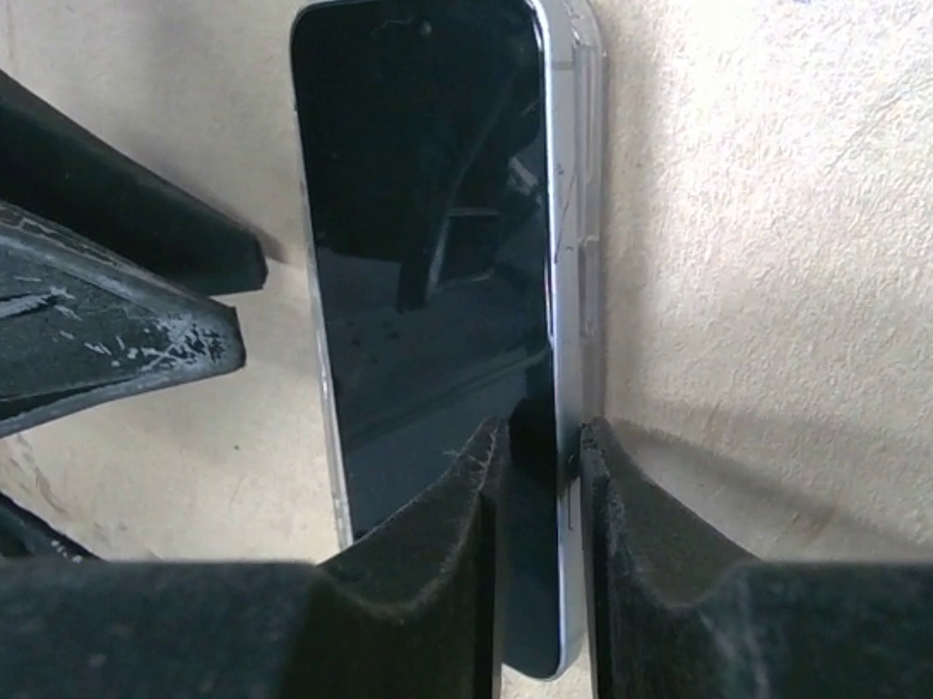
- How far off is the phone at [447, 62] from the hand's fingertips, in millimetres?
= 72
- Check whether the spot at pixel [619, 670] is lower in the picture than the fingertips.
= yes
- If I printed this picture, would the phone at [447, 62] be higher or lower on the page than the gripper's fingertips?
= higher
